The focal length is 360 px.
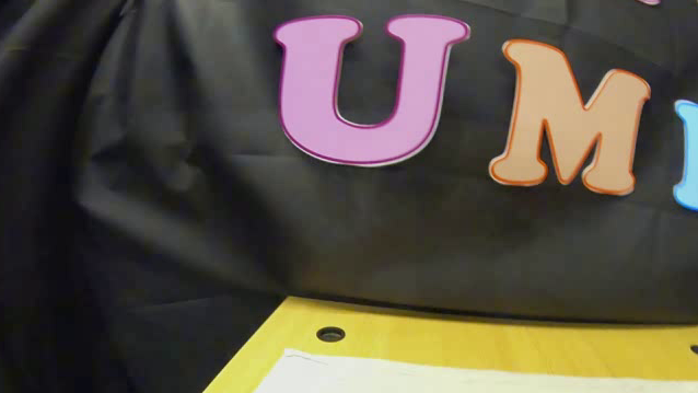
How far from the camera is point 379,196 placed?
55.6cm

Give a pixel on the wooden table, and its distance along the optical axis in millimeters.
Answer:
(473, 350), 475 millimeters

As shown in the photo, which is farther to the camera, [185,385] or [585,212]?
[185,385]

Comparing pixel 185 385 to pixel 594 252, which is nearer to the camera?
pixel 594 252

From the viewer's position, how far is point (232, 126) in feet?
1.88

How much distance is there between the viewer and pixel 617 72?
436 millimetres

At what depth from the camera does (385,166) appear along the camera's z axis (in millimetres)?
544

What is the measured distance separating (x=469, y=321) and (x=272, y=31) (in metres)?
0.69

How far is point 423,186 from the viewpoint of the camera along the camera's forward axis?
0.54 metres

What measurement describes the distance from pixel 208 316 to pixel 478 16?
78.3cm

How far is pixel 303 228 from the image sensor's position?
58.9cm

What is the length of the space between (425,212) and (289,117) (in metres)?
0.28

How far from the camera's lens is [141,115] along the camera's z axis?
1.891 feet

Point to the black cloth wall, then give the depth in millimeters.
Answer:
(407,241), 562 millimeters

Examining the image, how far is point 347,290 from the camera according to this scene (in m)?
0.60

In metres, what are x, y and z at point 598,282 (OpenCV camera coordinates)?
(0.442, 0.155, 0.488)

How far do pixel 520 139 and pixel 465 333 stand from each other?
1.244ft

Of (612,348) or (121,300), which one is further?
(121,300)

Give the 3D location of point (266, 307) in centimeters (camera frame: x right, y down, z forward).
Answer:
(-16.7, 23.5, 63.8)
